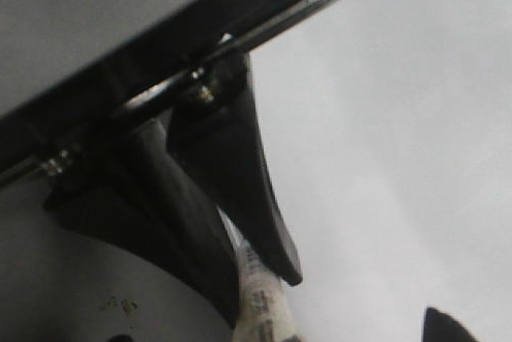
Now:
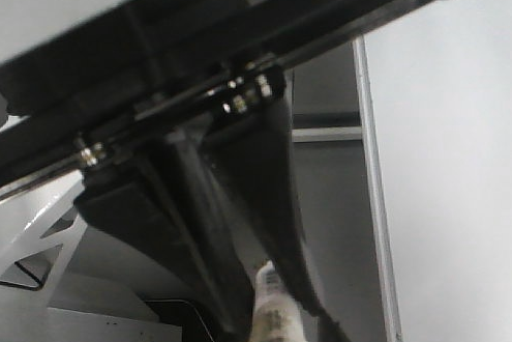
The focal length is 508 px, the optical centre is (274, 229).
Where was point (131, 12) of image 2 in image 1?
moved
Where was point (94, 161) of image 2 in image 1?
moved
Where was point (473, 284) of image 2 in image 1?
[311, 223]
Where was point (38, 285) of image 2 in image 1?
out of view
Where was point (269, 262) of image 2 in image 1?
moved
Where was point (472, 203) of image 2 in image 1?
[293, 157]
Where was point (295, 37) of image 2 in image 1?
moved
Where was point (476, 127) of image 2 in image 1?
[279, 95]
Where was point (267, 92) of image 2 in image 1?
moved
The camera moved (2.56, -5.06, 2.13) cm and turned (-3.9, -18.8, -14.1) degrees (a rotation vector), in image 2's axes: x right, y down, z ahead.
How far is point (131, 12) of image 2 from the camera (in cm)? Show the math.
Same point in image 1: it moved, so can't triangulate
Estimated depth ≈ 10.8 cm
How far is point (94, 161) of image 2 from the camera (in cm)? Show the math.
Same point in image 1: it moved, so can't triangulate
Estimated depth ≈ 13.2 cm
